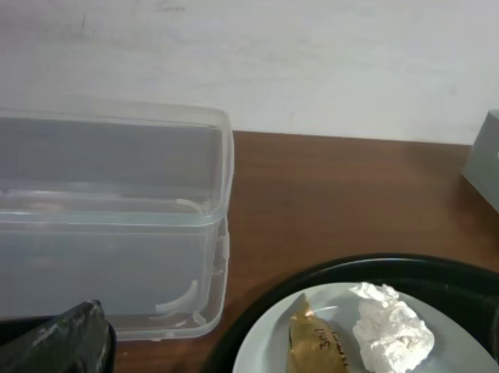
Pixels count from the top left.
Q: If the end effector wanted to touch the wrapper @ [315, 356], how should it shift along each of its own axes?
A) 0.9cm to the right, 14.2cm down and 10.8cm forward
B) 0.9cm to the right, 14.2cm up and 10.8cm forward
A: A
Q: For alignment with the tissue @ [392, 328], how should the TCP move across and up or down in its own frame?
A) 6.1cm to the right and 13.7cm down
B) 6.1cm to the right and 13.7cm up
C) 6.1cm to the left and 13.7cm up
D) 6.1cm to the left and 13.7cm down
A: A
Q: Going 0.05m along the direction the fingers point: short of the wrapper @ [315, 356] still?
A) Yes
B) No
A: A
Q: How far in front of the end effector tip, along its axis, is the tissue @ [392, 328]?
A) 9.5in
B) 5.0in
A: B
